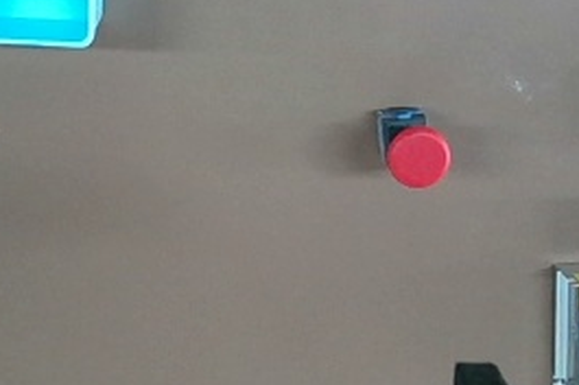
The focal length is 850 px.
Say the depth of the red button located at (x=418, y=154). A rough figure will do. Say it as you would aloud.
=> fifty-one centimetres
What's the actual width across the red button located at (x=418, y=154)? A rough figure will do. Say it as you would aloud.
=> four centimetres
